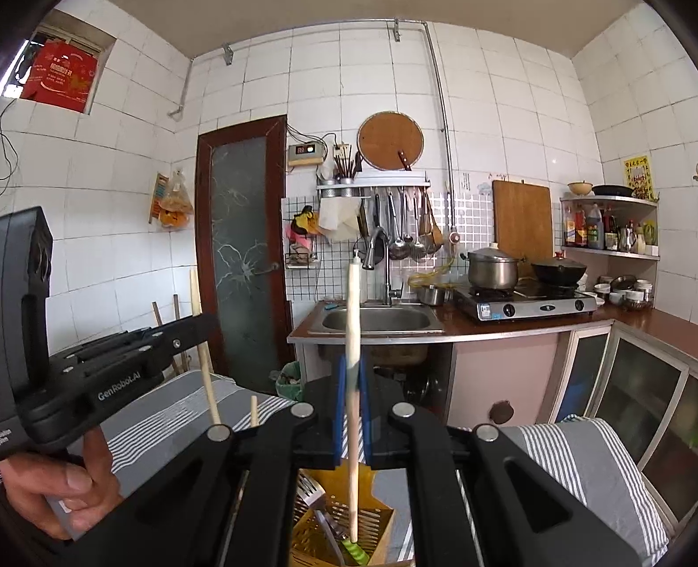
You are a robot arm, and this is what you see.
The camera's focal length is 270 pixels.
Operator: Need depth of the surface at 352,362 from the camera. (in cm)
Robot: It's about 11.1 cm away.
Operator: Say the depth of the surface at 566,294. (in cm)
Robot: It's 99.4 cm away.
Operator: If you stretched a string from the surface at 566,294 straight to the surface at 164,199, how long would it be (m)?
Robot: Just about 2.304 m.
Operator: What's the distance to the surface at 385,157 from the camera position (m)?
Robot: Depth: 1.365 m.
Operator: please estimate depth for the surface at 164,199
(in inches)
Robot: Roughly 53.8 in.
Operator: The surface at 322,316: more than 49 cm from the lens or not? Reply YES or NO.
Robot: YES
